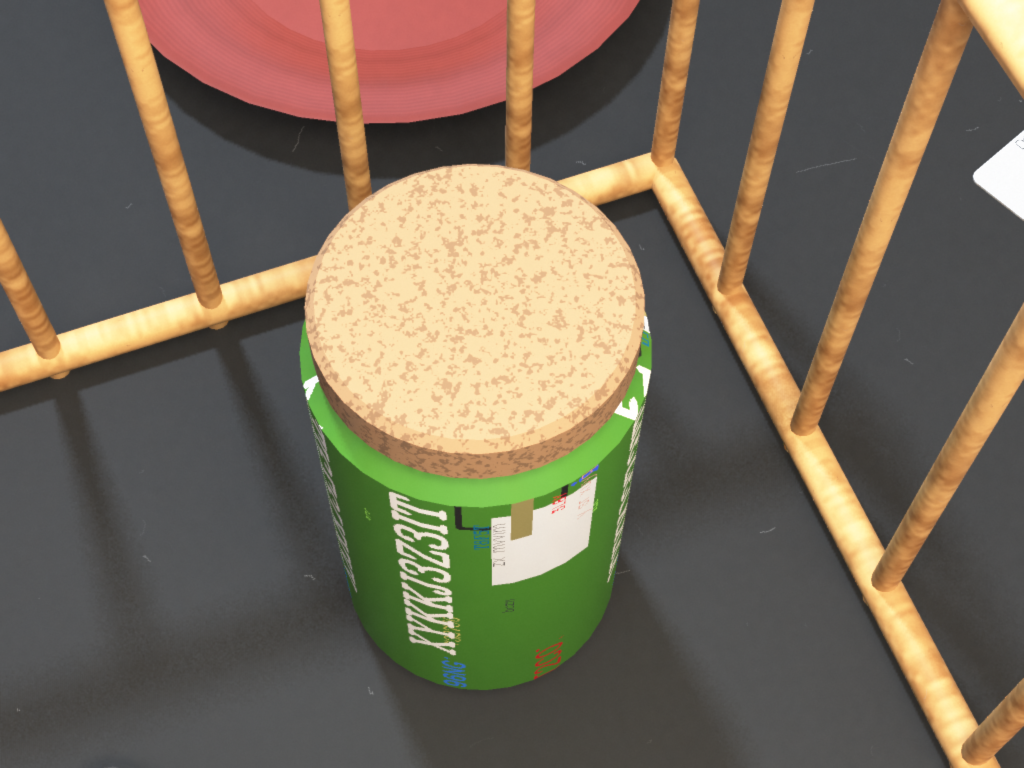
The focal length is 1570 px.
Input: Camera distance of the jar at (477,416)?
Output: I'd estimate 11.8 inches.
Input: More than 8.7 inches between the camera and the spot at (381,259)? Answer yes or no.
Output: Yes.
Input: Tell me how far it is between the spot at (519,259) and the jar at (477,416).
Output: About 1.4 inches apart.
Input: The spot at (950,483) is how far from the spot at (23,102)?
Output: approx 12.8 inches
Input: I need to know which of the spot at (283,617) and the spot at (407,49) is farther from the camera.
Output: The spot at (407,49) is further.
